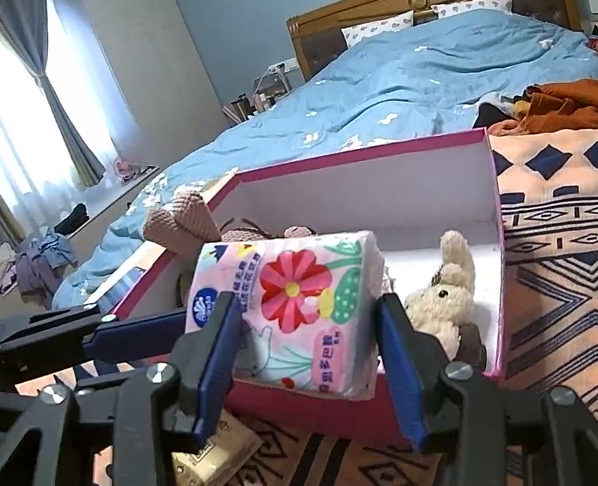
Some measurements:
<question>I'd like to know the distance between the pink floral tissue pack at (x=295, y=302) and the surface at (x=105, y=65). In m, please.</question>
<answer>2.65 m</answer>
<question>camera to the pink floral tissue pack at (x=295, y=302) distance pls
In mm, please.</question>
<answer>116 mm</answer>
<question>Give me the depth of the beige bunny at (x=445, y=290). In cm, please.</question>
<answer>23 cm</answer>
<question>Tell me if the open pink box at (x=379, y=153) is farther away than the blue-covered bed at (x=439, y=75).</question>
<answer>no</answer>
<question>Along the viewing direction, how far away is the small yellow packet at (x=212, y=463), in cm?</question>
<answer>23 cm</answer>
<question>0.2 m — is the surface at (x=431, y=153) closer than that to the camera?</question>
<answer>no</answer>
